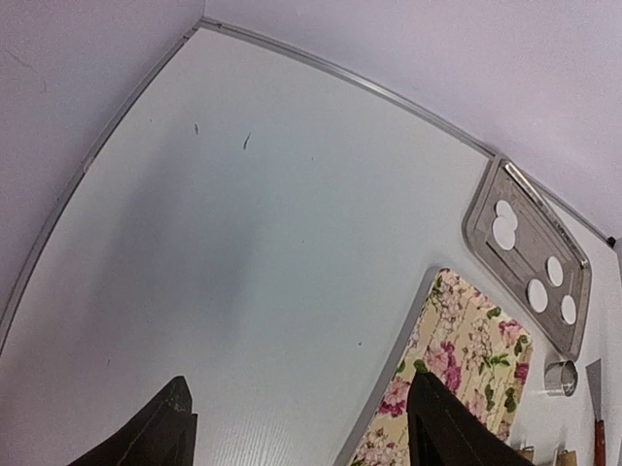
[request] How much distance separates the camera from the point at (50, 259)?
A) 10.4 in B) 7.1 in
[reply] A)
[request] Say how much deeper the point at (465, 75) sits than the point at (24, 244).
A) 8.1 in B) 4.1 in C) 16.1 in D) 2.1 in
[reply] A)
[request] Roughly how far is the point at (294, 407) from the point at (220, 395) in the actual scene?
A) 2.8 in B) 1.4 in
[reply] A)
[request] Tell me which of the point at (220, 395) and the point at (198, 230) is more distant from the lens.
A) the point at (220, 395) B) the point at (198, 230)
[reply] B)
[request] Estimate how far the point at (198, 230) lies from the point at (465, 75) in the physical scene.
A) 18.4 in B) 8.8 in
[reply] A)
